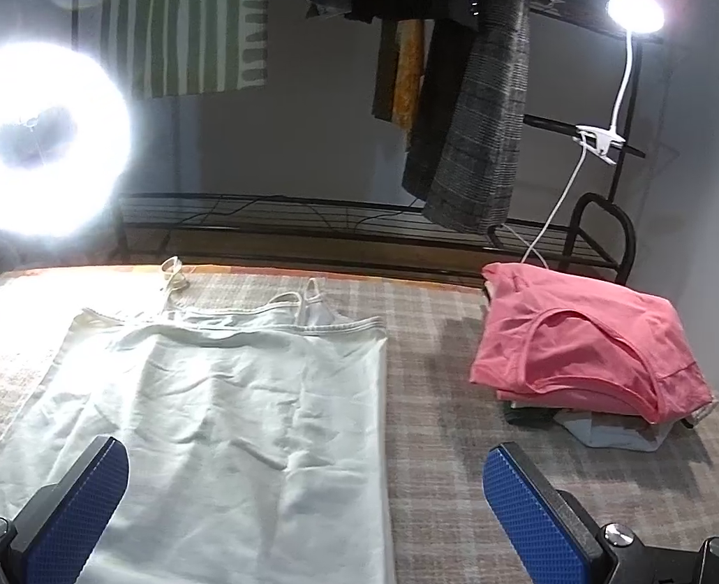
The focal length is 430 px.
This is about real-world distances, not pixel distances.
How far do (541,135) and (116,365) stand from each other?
1.61 meters

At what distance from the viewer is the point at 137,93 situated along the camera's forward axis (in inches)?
33.44

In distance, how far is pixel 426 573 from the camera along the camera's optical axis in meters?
0.25

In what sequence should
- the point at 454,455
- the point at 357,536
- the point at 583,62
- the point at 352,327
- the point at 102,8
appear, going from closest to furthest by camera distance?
1. the point at 357,536
2. the point at 454,455
3. the point at 352,327
4. the point at 102,8
5. the point at 583,62

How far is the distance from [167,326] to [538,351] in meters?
0.40

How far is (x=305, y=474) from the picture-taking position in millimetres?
312

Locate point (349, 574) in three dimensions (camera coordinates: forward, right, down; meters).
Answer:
(0.243, -0.001, 0.188)

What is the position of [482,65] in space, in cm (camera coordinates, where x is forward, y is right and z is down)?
(67.7, 23.2, -40.6)

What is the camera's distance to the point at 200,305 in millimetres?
521

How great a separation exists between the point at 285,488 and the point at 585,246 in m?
1.41

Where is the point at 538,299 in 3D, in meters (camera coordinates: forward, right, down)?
(0.437, 0.195, 0.006)

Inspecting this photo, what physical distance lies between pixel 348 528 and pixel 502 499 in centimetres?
21.7

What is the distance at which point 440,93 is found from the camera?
32.18 inches

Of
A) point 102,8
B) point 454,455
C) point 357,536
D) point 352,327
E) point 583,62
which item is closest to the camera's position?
point 357,536

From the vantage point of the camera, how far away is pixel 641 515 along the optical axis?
11.45 inches

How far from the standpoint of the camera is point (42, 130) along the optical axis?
1.551 ft

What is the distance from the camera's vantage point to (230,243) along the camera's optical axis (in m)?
1.01

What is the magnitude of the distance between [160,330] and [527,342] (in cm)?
39.3

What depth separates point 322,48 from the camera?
1309mm

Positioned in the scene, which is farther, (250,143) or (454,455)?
(250,143)

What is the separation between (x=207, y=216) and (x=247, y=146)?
0.50 m

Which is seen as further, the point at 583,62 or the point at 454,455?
the point at 583,62

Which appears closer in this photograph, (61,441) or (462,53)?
(61,441)
